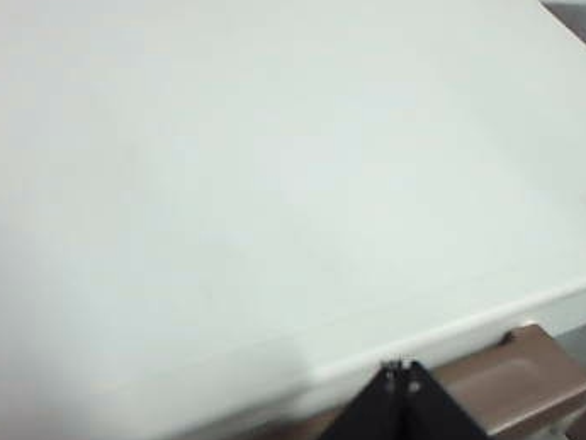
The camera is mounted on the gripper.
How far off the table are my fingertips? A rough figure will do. ~0.04m
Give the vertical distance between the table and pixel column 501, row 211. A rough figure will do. ~0.00m
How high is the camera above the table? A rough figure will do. ~0.14m
